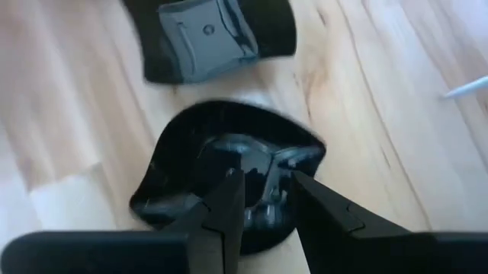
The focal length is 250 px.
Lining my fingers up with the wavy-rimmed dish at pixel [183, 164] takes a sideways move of four centimetres left.
